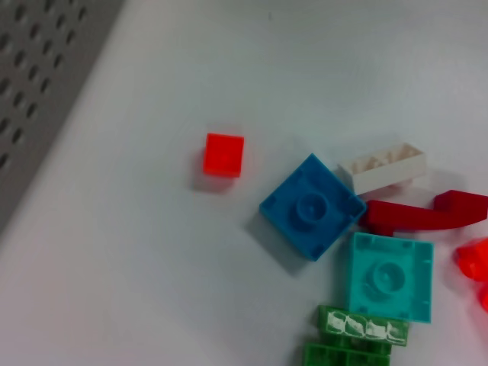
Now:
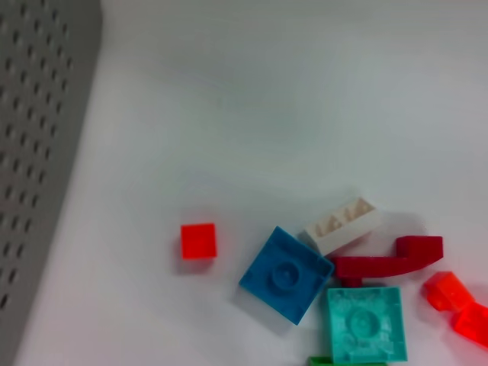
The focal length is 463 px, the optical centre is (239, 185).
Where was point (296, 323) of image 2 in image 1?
[315, 260]
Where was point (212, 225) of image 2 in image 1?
[241, 139]
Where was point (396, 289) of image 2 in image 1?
[430, 245]
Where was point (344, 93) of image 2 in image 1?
[406, 34]
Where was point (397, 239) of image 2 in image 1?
[437, 196]
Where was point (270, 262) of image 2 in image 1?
[296, 192]
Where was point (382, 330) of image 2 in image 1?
[406, 287]
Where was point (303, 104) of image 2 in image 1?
[360, 37]
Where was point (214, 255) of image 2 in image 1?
[238, 173]
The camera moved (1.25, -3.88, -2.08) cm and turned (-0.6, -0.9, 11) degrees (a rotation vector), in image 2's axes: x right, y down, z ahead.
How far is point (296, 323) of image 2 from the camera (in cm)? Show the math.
In image 1: (315, 260)
Lens distortion: small
Corrected for the turn = (315, 260) rotated by (0.6, 0.9, -11) degrees = (335, 239)
Parallax in y = 239 - 323 = -84 px
Pixels from centre = 239 - 185 = 54 px
Depth = (focal length * move down - pixels from centre * move ahead) / parallax = (463 * (-3.88) - 54 * (-2.08)) / (-84) = (-1796.44 - (-112.32)) / (-84) = -1684.12 / (-84) = 20.0 cm
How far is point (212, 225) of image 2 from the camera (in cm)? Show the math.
In image 1: (241, 139)
Lens distortion: small
Corrected for the turn = (241, 139) rotated by (0.6, 0.9, -11) degrees = (239, 134)
Parallax in y = 134 - 225 = -91 px
Pixels from centre = 134 - 185 = -51 px
Depth = (focal length * move down - pixels from centre * move ahead) / parallax = (463 * (-3.88) - (-51) * (-2.08)) / (-91) = (-1796.44 - 106.08) / (-91) = -1902.52 / (-91) = 20.9 cm
